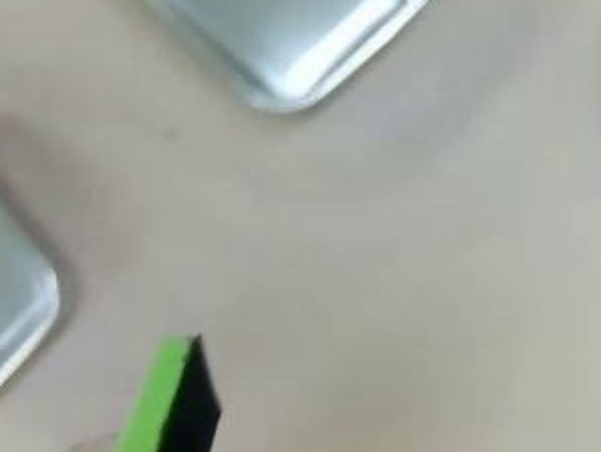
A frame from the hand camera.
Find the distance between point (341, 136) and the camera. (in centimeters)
About 40.4 centimeters.

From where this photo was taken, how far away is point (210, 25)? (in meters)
About 0.404 meters.

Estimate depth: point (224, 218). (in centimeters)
About 40.9 centimeters.

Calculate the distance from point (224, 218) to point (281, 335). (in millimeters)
About 72 millimeters.

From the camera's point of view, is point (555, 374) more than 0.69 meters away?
No.

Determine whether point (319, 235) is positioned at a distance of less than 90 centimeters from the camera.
Yes.

